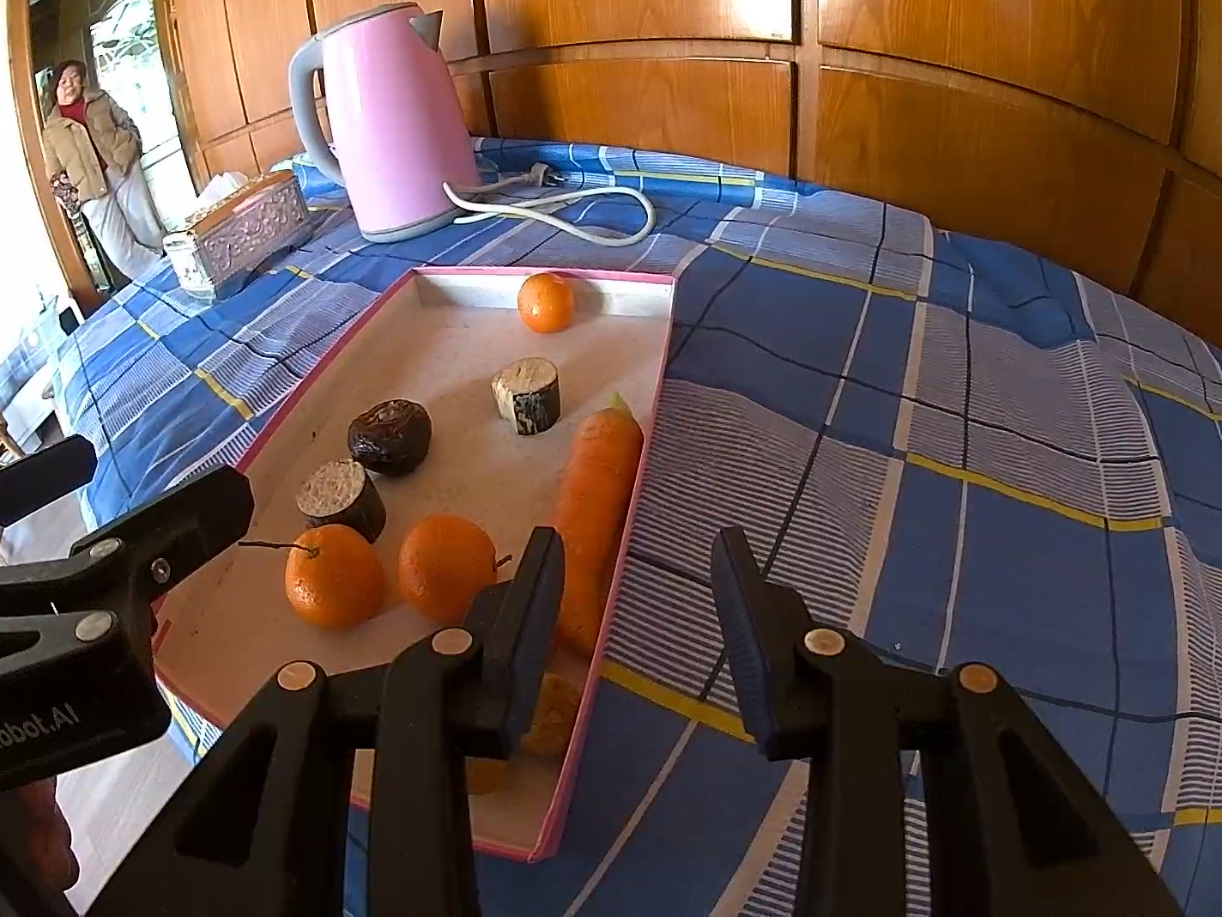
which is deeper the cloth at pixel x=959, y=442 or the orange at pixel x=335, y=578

the cloth

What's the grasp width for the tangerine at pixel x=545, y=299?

3 cm

